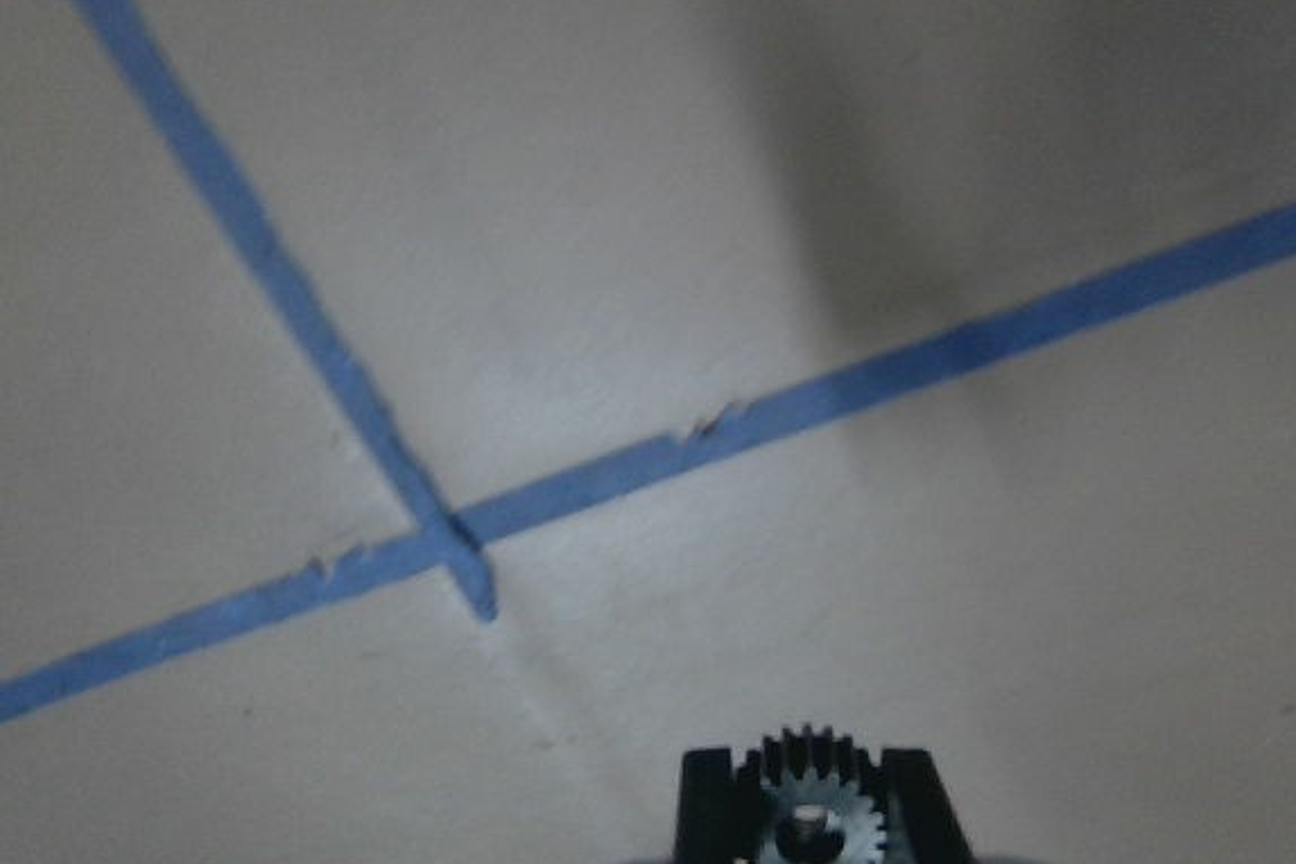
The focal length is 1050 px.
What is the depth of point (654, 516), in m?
0.22
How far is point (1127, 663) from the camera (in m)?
0.23
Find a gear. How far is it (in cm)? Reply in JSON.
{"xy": [822, 833], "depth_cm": 14.2}
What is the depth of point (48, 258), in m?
0.20
